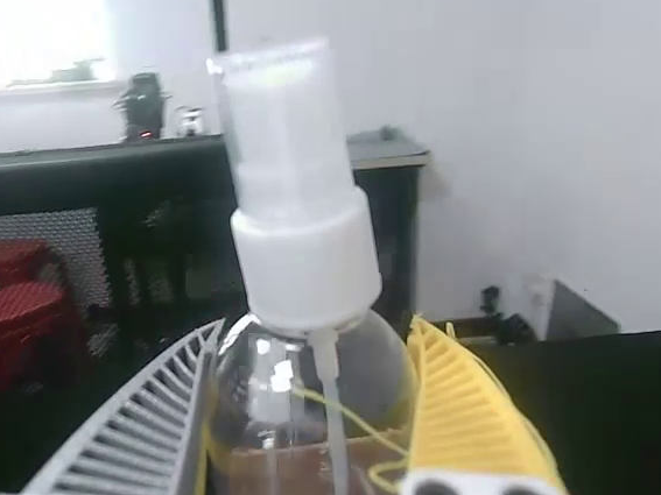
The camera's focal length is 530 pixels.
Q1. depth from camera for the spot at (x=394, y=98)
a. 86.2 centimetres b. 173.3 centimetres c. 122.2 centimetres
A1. b. 173.3 centimetres

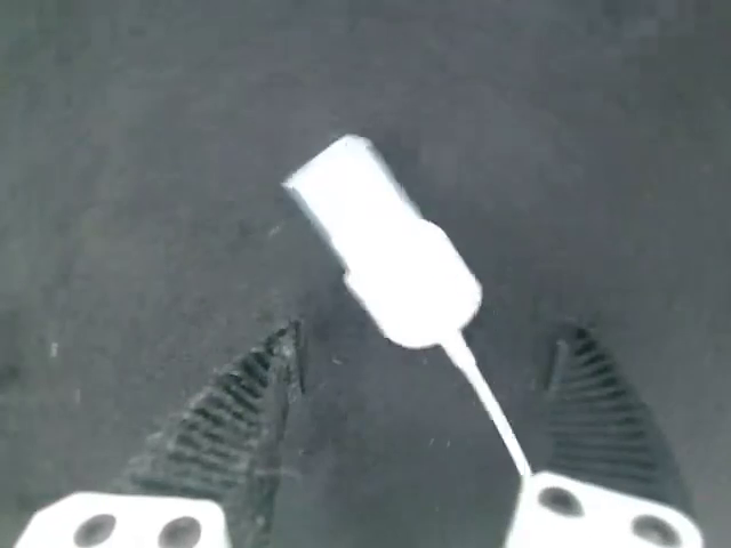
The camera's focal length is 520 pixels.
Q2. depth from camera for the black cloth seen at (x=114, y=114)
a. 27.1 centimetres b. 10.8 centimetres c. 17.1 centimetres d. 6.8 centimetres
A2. b. 10.8 centimetres

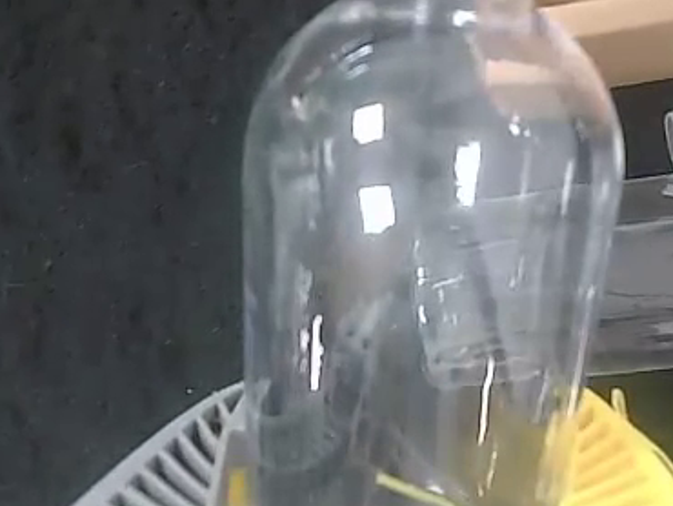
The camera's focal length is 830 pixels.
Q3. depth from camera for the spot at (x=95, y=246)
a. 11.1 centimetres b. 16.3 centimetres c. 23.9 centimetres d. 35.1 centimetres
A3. c. 23.9 centimetres

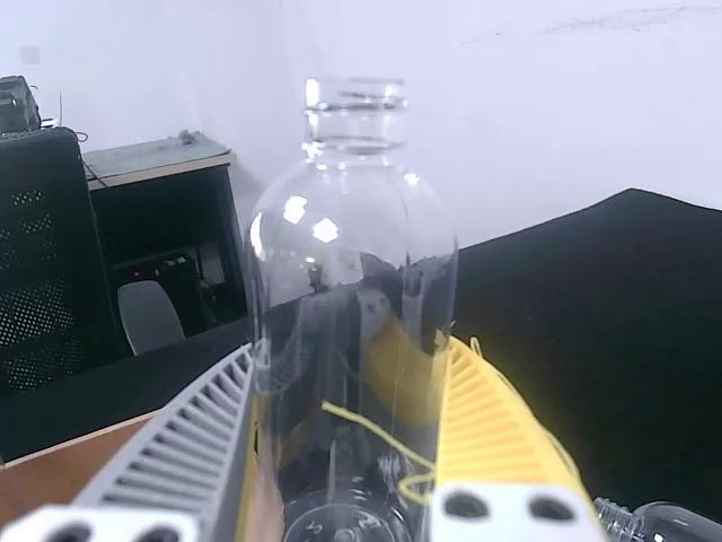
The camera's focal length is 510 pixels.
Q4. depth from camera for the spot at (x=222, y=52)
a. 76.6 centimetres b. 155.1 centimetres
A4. b. 155.1 centimetres

